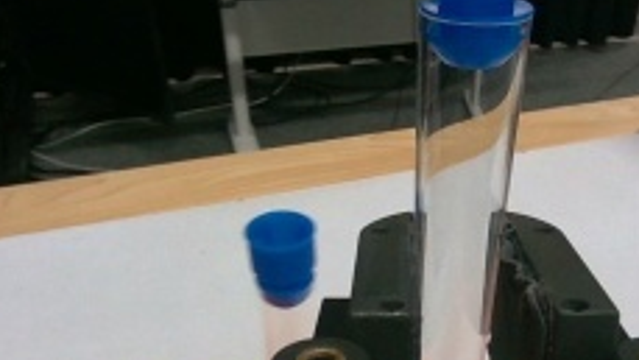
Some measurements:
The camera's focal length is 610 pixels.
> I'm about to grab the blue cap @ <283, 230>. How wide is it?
1.4 centimetres
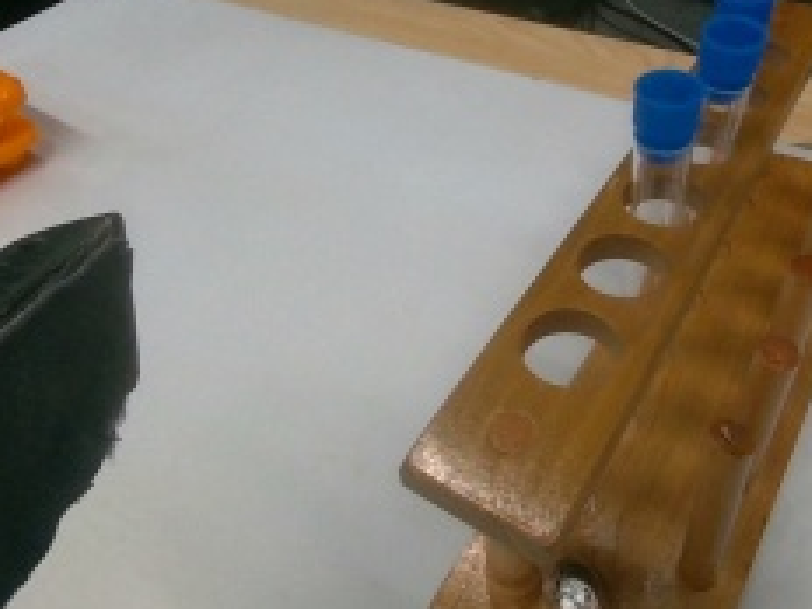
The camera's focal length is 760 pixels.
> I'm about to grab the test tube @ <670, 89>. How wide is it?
1.3 centimetres
